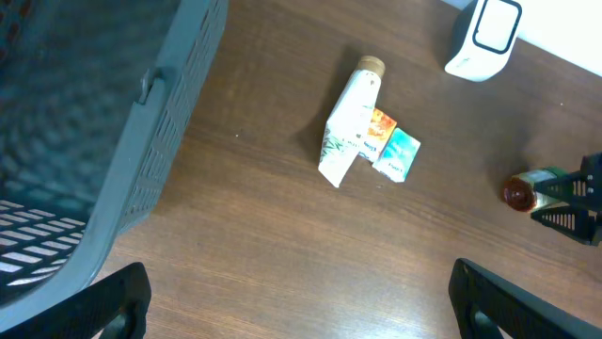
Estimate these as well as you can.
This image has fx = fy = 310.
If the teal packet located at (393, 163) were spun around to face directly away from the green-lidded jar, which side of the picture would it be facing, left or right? left
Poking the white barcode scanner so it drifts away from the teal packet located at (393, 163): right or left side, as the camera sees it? left
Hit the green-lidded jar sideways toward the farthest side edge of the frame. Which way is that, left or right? left
